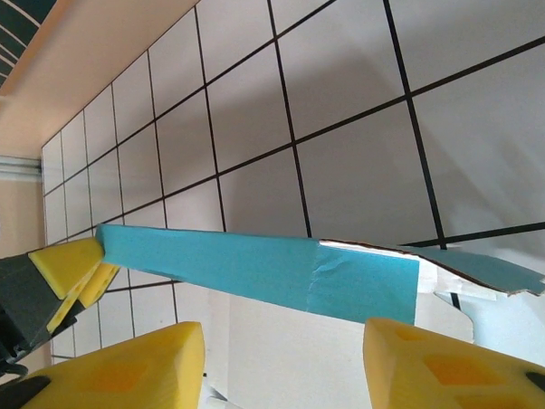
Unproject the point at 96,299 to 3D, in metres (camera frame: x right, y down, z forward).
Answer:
(-0.143, 0.077, 0.289)

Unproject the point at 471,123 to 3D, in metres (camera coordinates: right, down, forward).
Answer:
(0.122, -0.050, 0.218)

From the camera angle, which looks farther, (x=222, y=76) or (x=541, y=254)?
(x=222, y=76)

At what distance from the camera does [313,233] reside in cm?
29.0

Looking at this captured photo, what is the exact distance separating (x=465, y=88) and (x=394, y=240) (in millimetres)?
107

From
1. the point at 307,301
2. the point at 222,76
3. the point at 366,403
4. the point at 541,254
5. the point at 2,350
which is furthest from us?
the point at 222,76

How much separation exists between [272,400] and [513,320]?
206 millimetres

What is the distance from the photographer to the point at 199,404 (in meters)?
0.38

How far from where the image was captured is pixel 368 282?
124 millimetres

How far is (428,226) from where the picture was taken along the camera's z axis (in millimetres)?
232

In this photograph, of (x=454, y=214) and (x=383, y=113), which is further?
(x=383, y=113)

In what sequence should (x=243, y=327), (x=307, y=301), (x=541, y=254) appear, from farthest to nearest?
(x=243, y=327) > (x=541, y=254) > (x=307, y=301)

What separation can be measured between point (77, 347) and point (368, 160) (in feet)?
1.89

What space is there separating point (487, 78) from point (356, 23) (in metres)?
0.11

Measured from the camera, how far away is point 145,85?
463 millimetres

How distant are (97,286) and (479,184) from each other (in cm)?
28.3

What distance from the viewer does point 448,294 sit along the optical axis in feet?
0.73

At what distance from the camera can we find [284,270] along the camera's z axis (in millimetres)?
138

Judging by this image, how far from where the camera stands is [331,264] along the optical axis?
0.422 ft

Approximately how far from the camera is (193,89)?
0.40 m

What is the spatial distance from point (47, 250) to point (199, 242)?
4.70 inches

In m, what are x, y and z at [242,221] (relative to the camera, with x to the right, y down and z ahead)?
(-0.029, 0.016, 0.343)

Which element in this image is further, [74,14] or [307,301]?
[74,14]
